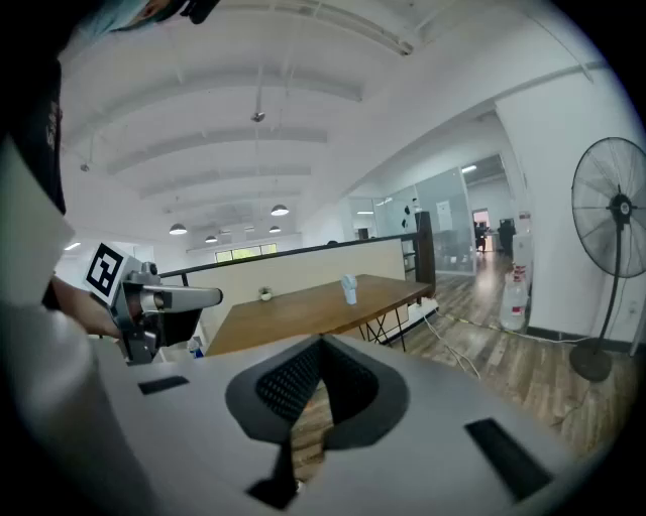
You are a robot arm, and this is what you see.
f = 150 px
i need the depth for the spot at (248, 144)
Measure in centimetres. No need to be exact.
279 centimetres.
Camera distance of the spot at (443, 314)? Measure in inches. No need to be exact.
60 inches.
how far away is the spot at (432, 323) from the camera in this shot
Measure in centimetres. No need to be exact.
143 centimetres.
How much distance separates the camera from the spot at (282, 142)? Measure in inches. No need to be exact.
120 inches.
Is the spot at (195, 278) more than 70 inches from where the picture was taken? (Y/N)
N.
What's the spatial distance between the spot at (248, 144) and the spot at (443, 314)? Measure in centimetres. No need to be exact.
478 centimetres.
